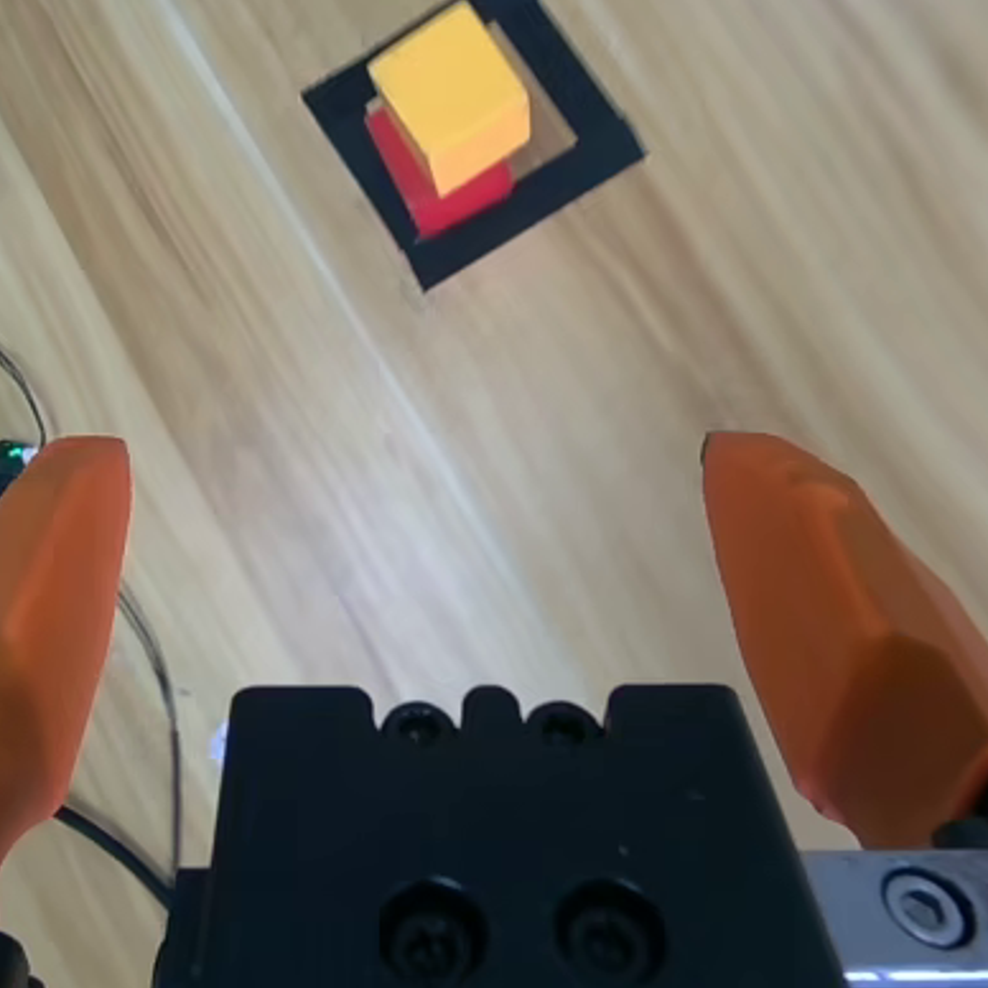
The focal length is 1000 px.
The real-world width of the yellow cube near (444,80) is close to 40 millimetres.
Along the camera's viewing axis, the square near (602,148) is 394 millimetres out.
